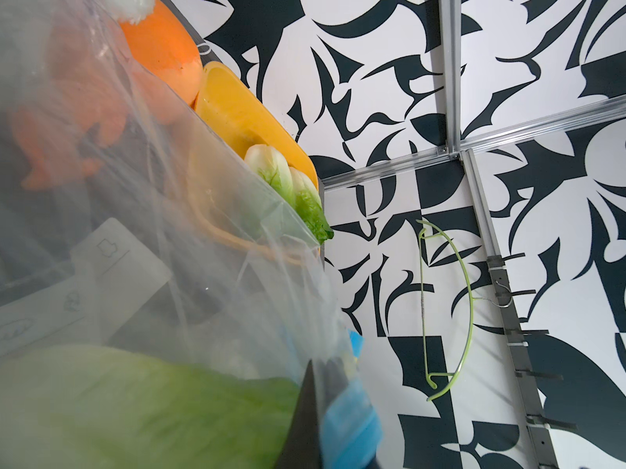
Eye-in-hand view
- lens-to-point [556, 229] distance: 0.598 metres
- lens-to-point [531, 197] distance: 0.639 metres
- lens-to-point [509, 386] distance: 0.561 metres
